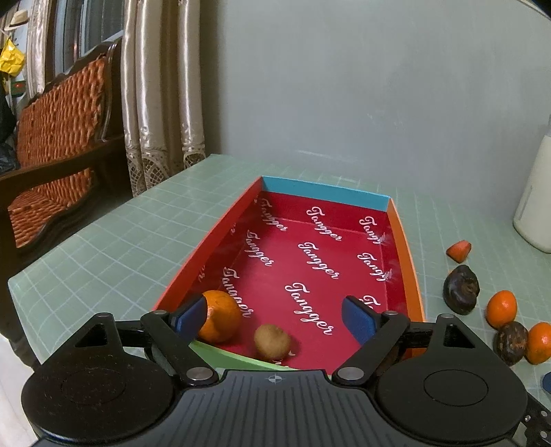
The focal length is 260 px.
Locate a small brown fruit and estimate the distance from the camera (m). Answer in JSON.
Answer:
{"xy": [272, 342], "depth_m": 0.169}

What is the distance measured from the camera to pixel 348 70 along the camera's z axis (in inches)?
17.16

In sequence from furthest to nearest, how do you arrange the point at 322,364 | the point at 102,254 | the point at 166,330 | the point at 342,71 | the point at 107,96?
the point at 107,96, the point at 342,71, the point at 102,254, the point at 322,364, the point at 166,330

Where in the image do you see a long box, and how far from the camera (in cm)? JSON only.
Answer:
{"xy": [324, 194], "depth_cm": 31.3}

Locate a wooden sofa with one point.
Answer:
[52,138]

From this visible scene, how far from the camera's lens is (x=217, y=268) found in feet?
0.753

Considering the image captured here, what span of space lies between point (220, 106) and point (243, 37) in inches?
7.75

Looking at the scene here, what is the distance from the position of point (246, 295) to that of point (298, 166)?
434 millimetres

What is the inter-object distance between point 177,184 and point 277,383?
0.448m

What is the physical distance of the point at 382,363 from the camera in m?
0.066

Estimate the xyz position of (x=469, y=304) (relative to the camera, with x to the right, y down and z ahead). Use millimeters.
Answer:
(197, 68, 199)

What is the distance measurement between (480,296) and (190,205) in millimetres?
417

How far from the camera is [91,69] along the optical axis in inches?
20.92

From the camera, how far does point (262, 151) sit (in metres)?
0.617

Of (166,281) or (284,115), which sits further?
(284,115)

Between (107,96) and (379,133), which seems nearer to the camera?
(379,133)

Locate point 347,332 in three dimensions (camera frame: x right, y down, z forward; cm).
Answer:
(6.1, 7.9, 19.8)

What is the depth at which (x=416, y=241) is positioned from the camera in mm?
317

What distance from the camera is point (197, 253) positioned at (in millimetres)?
191

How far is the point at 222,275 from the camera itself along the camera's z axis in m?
0.243
